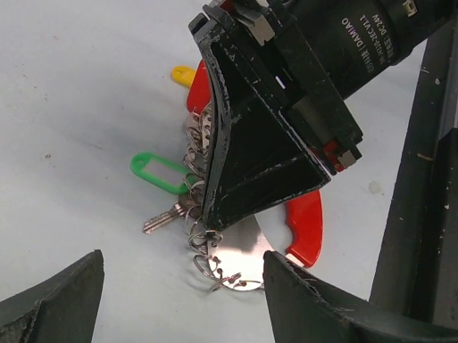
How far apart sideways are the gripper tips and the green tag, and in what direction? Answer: Left: 0.012 meters.
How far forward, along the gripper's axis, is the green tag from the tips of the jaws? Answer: 0.110 meters.
